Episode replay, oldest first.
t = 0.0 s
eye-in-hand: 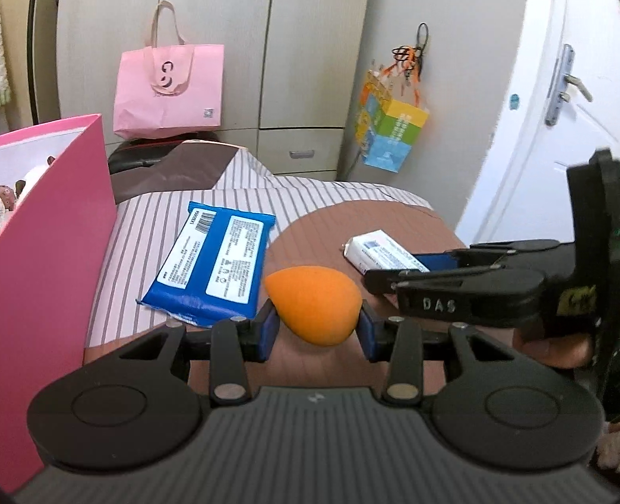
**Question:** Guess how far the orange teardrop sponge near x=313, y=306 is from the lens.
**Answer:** About 13.5 centimetres.

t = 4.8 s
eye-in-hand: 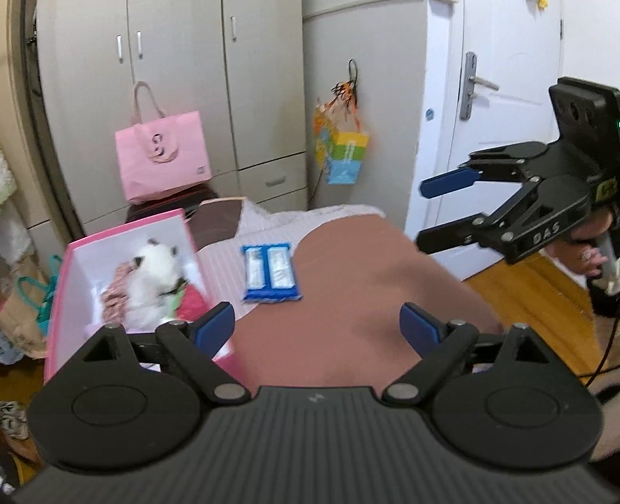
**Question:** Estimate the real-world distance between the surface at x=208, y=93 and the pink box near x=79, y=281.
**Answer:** About 86.2 centimetres.

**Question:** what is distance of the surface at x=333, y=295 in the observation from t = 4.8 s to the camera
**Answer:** About 44.0 centimetres.

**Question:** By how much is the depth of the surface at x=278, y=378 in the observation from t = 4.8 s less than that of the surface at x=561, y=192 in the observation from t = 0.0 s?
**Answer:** 31.2 centimetres.

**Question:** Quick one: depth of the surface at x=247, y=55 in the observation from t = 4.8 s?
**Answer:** About 93.1 centimetres.

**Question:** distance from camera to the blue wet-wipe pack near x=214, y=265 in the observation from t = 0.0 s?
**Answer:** About 21.6 centimetres.

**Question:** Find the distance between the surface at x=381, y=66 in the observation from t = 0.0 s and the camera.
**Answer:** About 74.8 centimetres.

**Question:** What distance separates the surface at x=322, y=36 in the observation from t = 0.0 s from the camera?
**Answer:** About 80.1 centimetres.

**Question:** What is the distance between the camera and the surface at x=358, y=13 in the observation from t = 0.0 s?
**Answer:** About 76.9 centimetres.

